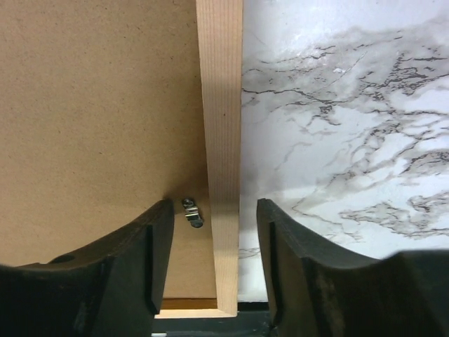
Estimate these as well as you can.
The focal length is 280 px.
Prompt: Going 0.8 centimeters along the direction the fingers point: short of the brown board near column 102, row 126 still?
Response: yes

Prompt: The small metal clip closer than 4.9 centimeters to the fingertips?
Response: yes

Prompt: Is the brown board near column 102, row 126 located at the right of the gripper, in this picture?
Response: no

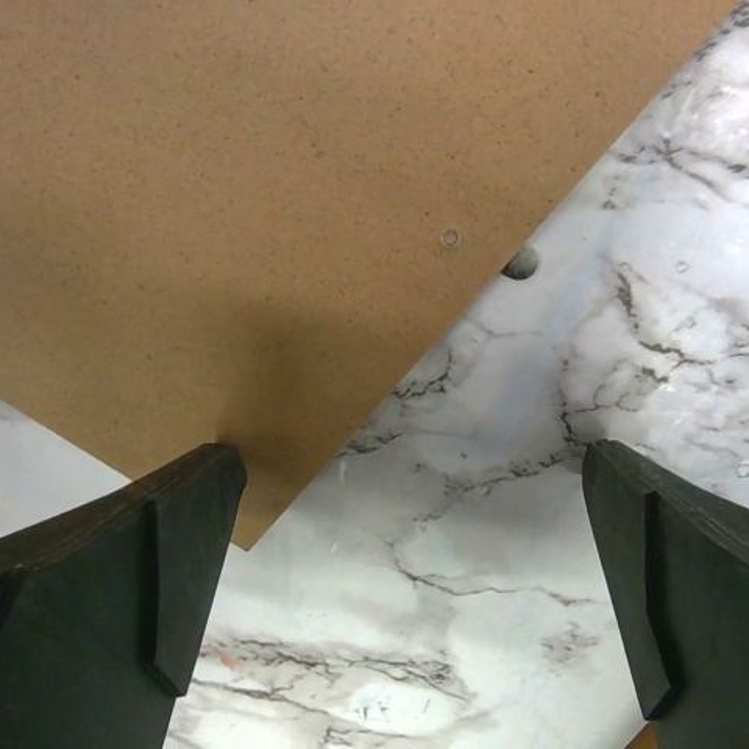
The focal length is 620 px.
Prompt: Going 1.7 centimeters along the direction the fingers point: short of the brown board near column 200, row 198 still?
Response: yes

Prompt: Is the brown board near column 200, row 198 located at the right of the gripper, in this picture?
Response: no

